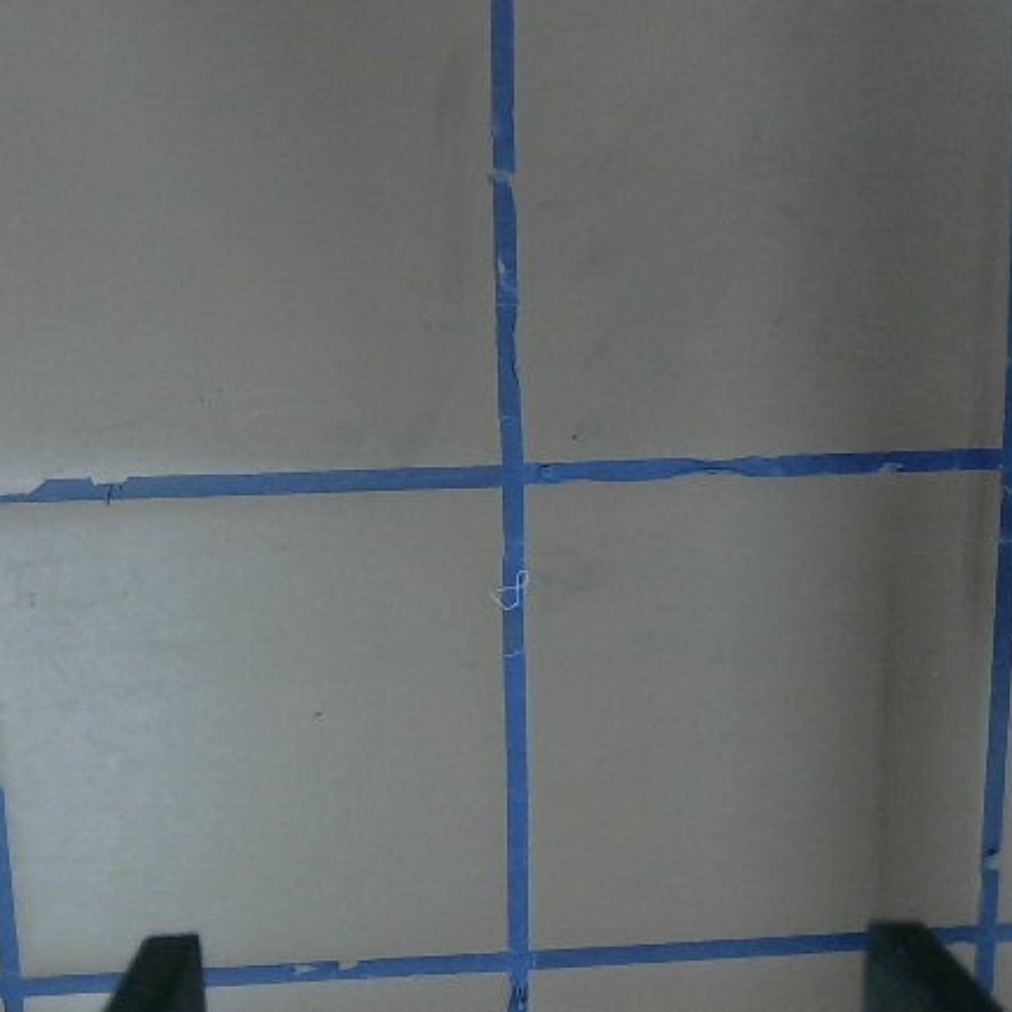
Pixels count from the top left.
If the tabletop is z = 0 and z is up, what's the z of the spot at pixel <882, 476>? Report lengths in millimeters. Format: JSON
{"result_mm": 0}
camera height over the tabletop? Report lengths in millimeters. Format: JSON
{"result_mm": 498}
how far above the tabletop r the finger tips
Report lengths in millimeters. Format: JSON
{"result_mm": 349}
